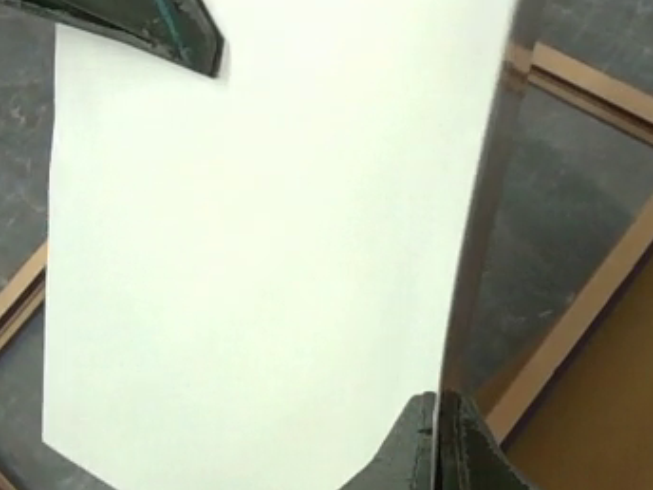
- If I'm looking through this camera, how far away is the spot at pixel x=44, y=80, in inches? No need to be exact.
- Estimated at 28in.
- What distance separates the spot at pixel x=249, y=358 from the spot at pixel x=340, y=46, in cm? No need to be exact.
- 12cm or so.
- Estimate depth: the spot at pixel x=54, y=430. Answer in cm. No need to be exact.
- About 38cm.
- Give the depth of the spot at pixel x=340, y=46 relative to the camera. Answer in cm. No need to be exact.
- About 24cm from the camera.
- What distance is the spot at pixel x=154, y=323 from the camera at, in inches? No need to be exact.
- I'd say 13in.
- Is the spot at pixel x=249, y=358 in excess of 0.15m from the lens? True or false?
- True.
